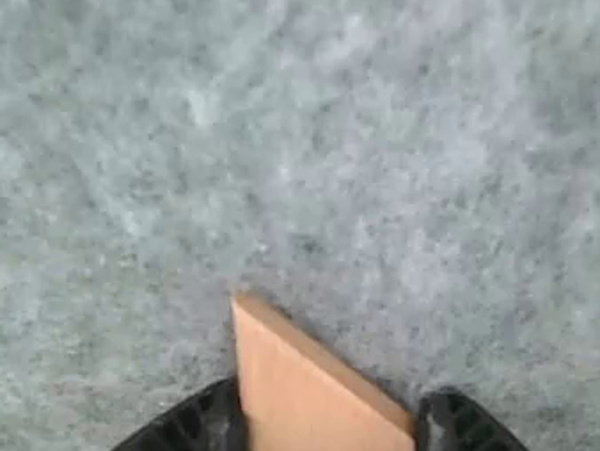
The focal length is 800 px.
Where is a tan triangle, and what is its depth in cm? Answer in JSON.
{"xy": [297, 421], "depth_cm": 11.3}
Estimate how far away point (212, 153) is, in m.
0.105
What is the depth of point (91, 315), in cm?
11.6
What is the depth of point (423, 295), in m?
0.113
